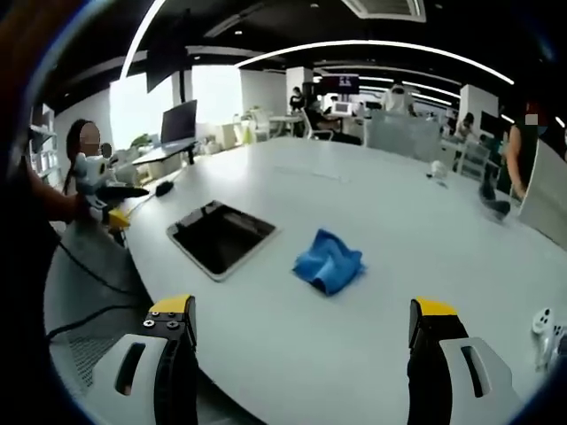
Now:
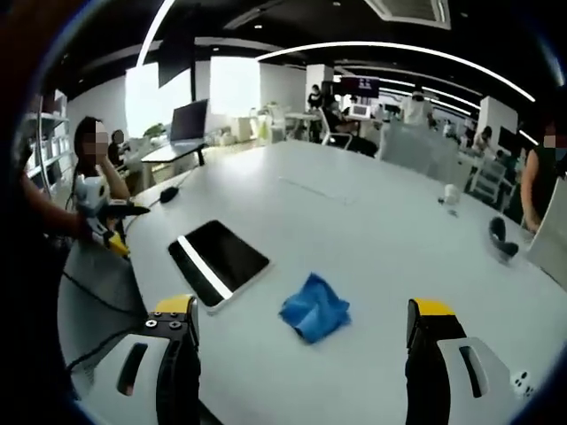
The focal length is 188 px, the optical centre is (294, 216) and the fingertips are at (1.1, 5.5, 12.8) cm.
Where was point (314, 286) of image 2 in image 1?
[324, 241]
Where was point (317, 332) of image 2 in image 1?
[337, 280]
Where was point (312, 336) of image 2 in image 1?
[333, 284]
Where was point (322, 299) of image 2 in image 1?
[335, 251]
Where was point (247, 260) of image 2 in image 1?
[252, 229]
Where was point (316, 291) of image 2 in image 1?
[327, 246]
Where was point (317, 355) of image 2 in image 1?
[335, 307]
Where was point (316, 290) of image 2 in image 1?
[327, 245]
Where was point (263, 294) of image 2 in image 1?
[272, 256]
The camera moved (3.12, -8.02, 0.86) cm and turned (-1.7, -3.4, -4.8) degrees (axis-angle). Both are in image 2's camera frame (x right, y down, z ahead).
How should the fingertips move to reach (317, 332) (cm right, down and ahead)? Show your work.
Same point in image 1: (337, 280)
Lens distortion: too large to triangulate
Depth ≈ 23.3 cm
Right of the camera ≈ 3.3 cm
Down from the camera ≈ 16.9 cm
From the fingertips = (right, down, depth) − fingertips = (3.3, 16.9, 23.3) − (1.1, 5.5, 12.8) = (2.2, 11.4, 10.5) cm
Between the fingers? no
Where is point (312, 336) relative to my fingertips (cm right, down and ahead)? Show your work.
Same point in image 1: (333, 284)
Lens distortion: too large to triangulate
Depth ≈ 22.8 cm
Right of the camera ≈ 2.5 cm
Down from the camera ≈ 17.3 cm
From the fingertips = (right, down, depth) − fingertips = (2.5, 17.3, 22.8) − (1.1, 5.5, 12.8) = (1.4, 11.8, 10.0) cm
Between the fingers? no
